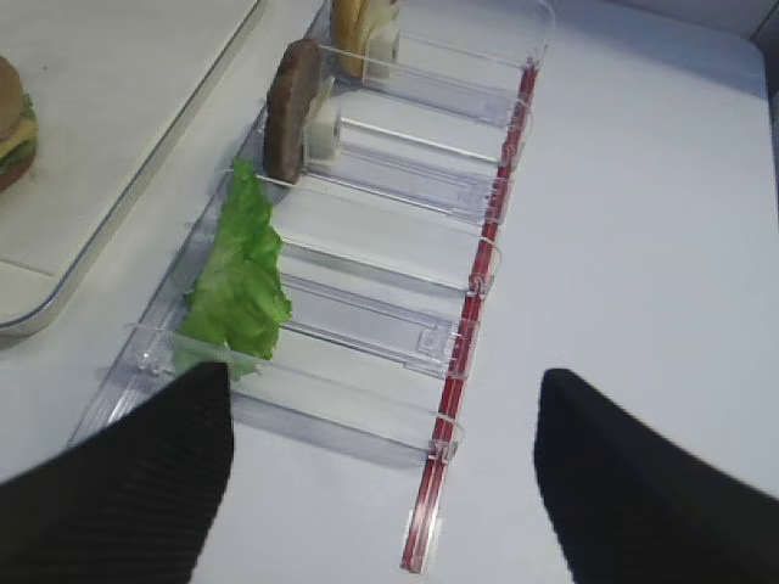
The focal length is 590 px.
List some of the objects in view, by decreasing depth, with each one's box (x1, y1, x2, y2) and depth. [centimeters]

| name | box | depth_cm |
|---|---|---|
| white tray | [0, 0, 264, 336] | 43.9 |
| brown burger patty | [0, 151, 37, 193] | 38.2 |
| hamburger | [0, 56, 38, 192] | 35.9 |
| brown burger patty | [263, 39, 321, 182] | 33.0 |
| green lettuce leaf | [176, 159, 292, 360] | 29.1 |

